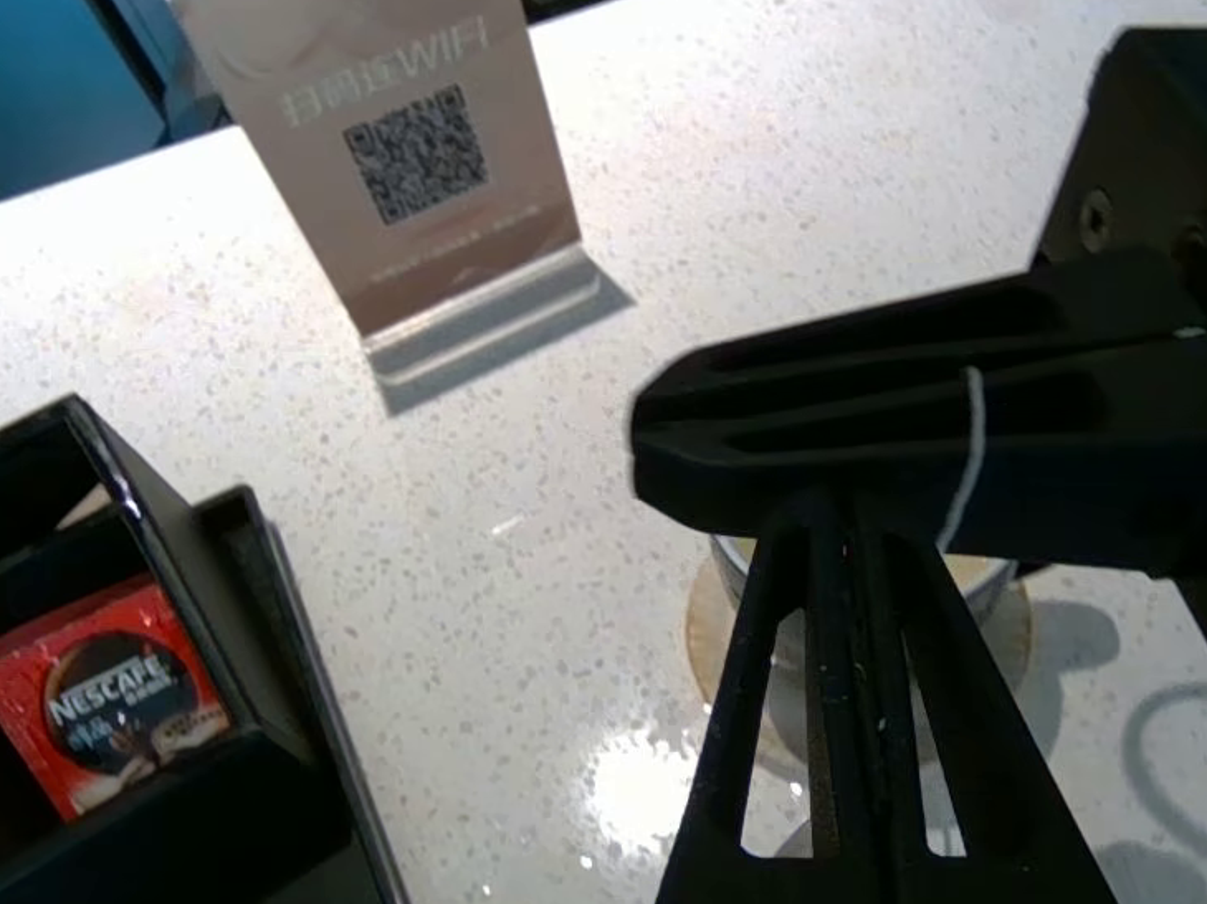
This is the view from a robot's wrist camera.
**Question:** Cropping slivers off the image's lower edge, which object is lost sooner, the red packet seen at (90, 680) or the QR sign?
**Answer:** the red packet

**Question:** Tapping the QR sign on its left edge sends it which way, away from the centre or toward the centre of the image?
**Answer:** toward the centre

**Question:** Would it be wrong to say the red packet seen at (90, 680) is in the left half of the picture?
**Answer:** no

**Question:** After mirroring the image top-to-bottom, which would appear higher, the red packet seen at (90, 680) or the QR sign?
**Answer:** the red packet

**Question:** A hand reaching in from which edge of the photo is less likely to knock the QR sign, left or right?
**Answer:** right

